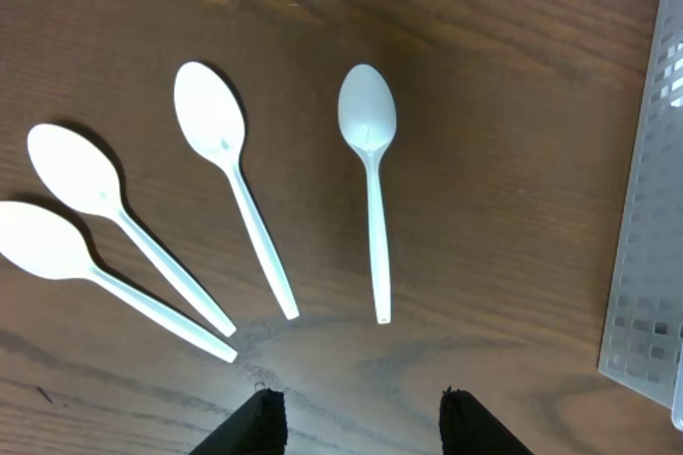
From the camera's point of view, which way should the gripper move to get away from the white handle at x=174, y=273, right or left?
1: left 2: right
2
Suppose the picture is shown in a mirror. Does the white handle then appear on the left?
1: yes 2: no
2
